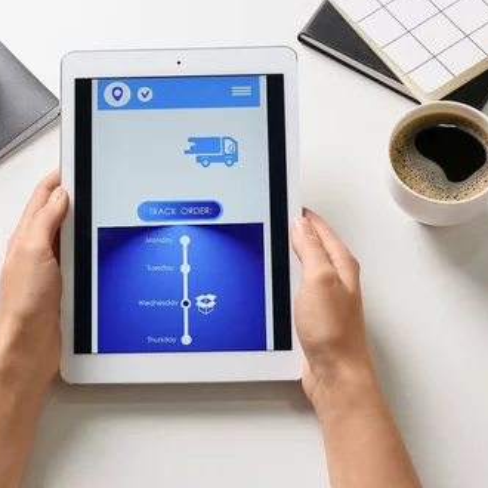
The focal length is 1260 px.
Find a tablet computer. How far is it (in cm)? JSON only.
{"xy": [179, 216], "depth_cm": 95.1}
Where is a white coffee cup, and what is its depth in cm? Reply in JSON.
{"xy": [470, 206], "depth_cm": 92.9}
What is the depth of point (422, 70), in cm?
100.0
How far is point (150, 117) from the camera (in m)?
0.962
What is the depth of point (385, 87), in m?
1.027
